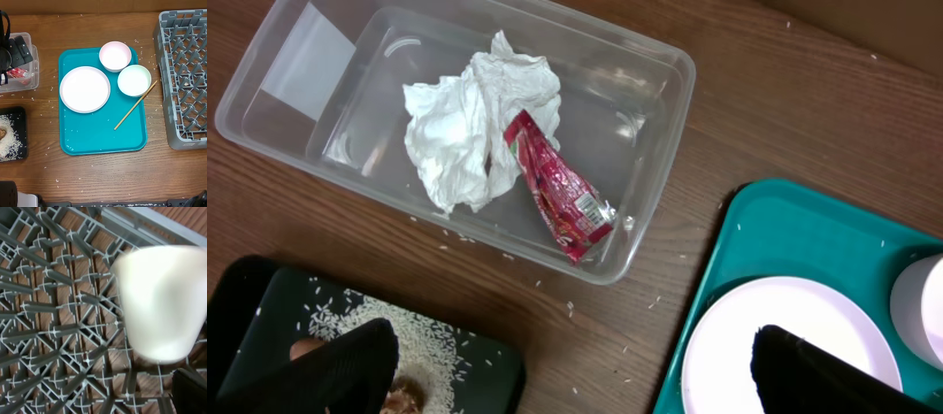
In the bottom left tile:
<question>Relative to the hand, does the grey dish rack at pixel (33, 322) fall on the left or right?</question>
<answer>left</answer>
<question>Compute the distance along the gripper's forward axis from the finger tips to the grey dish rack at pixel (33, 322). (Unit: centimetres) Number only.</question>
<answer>20.4</answer>
